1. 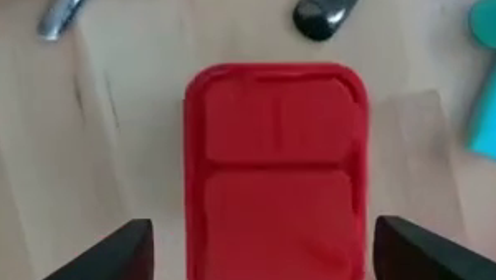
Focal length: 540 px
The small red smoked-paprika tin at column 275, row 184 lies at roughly 0.135 m from the camera.
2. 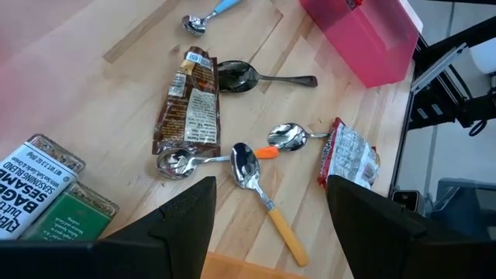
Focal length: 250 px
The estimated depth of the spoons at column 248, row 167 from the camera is 0.304 m.
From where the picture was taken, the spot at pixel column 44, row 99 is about 0.228 m away.
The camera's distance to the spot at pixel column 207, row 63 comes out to 0.290 m.
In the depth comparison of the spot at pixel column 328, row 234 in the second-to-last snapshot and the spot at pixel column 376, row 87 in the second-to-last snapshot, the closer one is the spot at pixel column 328, row 234 in the second-to-last snapshot.
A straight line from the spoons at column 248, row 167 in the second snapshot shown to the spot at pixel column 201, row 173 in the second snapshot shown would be 0.056 m long.
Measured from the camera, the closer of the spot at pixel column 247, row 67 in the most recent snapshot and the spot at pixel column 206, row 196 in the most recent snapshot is the spot at pixel column 206, row 196 in the most recent snapshot.
